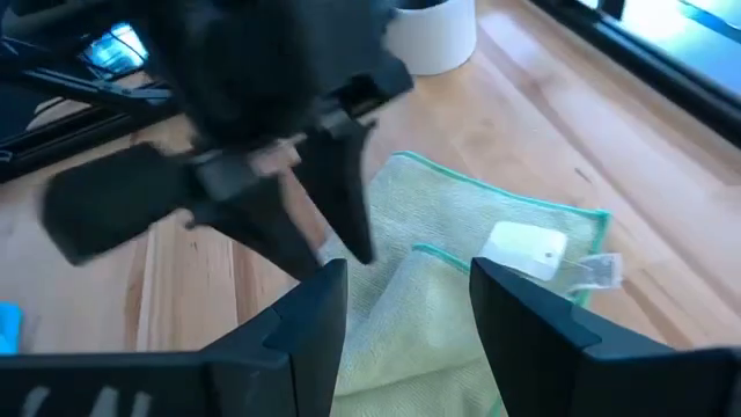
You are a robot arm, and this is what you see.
(1) Checking alignment with the white tag at (526, 247): does the arm go left or right?
Solution: Measured against the claw, the white tag at (526, 247) lies right.
(2) 20 cm forward along the gripper axis — would that still leave it short of the white tag at (526, 247)?
Solution: No.
